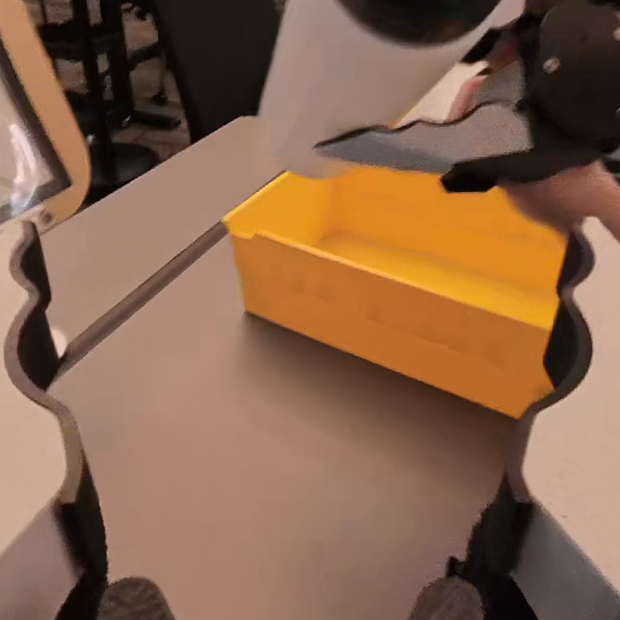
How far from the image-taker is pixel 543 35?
28.8 centimetres

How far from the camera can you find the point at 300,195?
0.622 meters

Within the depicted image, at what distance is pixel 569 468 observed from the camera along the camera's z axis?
0.075 meters

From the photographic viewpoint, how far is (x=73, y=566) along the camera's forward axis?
0.246ft
